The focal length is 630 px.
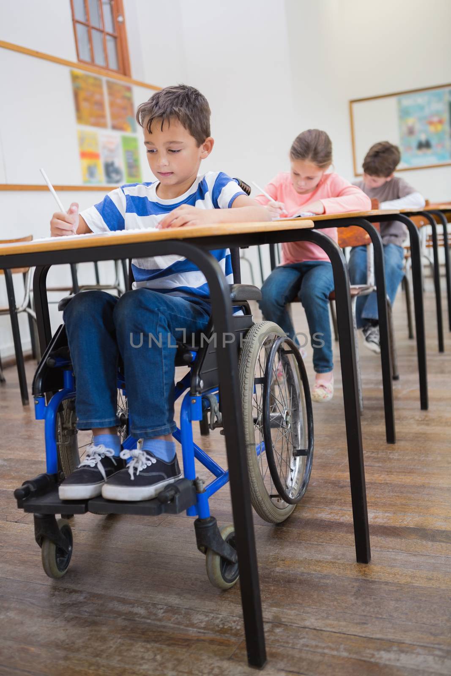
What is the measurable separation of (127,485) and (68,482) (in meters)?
0.11

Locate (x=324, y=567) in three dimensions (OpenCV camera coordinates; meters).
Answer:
(0.18, 0.43, 1.17)

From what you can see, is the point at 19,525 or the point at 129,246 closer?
the point at 129,246

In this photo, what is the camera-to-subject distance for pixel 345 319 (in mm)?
1156

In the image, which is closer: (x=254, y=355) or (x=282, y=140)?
(x=254, y=355)

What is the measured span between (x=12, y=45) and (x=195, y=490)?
12.6 ft

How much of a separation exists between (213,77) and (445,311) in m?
3.33

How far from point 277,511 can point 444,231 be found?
2.43 m

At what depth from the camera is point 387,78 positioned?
7.02 meters

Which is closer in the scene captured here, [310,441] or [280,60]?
[310,441]

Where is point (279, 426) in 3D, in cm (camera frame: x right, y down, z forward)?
(12, 19, 138)

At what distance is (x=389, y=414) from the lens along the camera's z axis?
5.97 feet

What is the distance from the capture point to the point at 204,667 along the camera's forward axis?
3.00 feet

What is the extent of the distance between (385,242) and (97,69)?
296cm

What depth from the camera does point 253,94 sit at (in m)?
5.92

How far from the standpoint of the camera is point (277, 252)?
535 cm

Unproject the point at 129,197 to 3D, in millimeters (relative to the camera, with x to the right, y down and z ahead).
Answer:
(-213, -311, 1392)

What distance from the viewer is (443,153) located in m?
7.04

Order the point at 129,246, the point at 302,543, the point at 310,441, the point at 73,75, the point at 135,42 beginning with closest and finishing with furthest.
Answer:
the point at 129,246 → the point at 302,543 → the point at 310,441 → the point at 73,75 → the point at 135,42

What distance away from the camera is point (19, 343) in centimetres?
283

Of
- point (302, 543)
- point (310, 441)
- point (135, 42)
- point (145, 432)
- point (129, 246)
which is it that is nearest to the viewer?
point (129, 246)

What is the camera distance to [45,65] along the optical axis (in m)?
4.29

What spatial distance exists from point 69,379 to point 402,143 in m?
6.74
